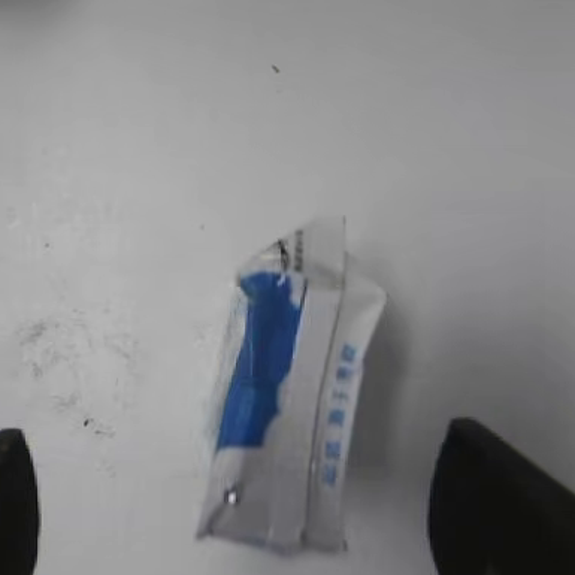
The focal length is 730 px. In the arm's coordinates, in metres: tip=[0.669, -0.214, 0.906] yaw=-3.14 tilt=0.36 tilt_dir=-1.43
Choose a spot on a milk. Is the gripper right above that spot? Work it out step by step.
Milk: pixel (286, 395)
Spot straight below the gripper: (243, 429)
Error right in the picture ~ 0.010 m
Error up in the picture ~ 0.008 m
Picture right, in the arm's axes = (cos(yaw), sin(yaw)) = (cos(-3.14), sin(-3.14)) = (-1.000, -0.002)
Picture up, in the arm's axes = (-sin(yaw), cos(yaw)) = (0.002, -1.000)
Move = error right * picture right + error up * picture up = 0.010 * (-1.000, -0.002) + 0.008 * (0.002, -1.000) = (-0.010, -0.008) m
Goal = tip + move = (0.669, -0.214) + (-0.010, -0.008) = (0.659, -0.222) m
Length of the move = sqrt((-0.010)**2 + (-0.008)**2) = 0.013 m
Lined up (within 0.02 m)? 0.013 < 0.02, so yes
